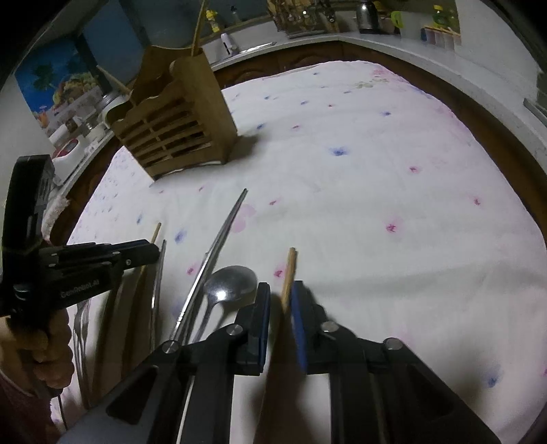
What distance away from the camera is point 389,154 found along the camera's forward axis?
166mm

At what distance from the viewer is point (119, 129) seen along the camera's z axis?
0.198m

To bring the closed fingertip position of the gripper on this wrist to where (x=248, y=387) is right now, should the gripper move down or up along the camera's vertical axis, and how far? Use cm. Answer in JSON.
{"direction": "down", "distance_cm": 5.4}

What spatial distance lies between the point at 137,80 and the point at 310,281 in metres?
0.343

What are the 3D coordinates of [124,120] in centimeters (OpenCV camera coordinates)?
(-19.5, -14.5, 18.5)

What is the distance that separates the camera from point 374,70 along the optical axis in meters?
0.302

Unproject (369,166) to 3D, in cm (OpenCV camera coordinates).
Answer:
(8.1, -5.9, 16.5)

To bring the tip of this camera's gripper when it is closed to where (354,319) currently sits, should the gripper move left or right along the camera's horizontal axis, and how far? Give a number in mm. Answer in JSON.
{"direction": "right", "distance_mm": 42}

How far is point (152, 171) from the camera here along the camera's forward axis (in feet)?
0.873

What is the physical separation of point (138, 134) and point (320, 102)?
0.259 m

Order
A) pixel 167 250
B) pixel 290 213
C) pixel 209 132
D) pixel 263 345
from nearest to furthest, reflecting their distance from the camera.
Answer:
pixel 263 345, pixel 290 213, pixel 167 250, pixel 209 132

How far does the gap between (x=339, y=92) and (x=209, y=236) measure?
0.294 meters

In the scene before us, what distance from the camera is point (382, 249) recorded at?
0.123m

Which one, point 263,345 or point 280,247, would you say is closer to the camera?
point 263,345

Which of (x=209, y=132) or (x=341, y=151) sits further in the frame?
(x=209, y=132)

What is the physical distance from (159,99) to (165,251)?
6.42 inches

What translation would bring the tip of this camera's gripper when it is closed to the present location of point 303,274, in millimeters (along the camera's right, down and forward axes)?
(15, -11, 2)

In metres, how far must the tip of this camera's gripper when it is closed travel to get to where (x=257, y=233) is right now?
0.051

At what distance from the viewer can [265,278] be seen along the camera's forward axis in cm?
13.7

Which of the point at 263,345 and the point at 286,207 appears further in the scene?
the point at 286,207

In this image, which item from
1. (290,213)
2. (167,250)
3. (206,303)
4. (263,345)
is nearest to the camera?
(263,345)

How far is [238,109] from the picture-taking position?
13.26 inches

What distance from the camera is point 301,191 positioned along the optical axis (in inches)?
6.74

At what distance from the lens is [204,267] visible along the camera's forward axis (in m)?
0.156

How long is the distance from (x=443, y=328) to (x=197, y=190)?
25.2cm

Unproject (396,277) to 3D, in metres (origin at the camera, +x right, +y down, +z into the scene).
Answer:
(0.071, 0.026, 0.110)

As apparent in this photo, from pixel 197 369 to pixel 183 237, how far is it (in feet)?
0.491
